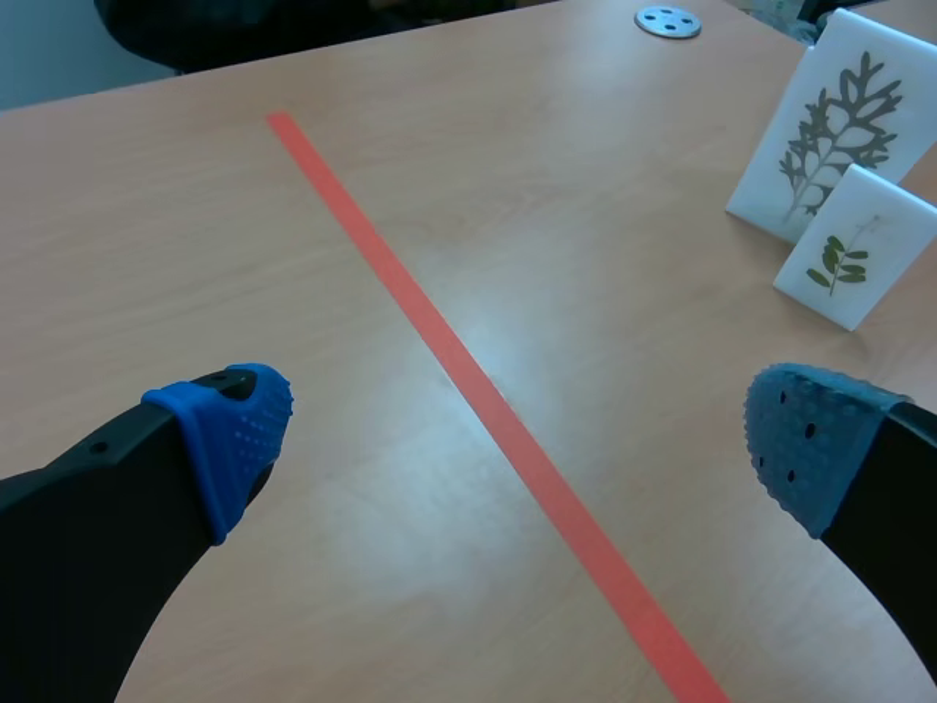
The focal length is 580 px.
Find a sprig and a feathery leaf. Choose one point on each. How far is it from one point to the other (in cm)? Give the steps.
Sprig: at (832, 262), depth ≈ 37.0 cm
Feathery leaf: at (829, 126), depth ≈ 37.0 cm
Difference across the image ≈ 8.9 cm
Depth difference = 37.0 − 37.0 = 0.0 cm
Total distance = √(difference across the image² + depth difference²) = √(8.9² + 0.0²) = 8.9 cm
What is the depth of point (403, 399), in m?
0.324
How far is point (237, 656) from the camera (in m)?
0.244
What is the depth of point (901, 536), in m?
0.078
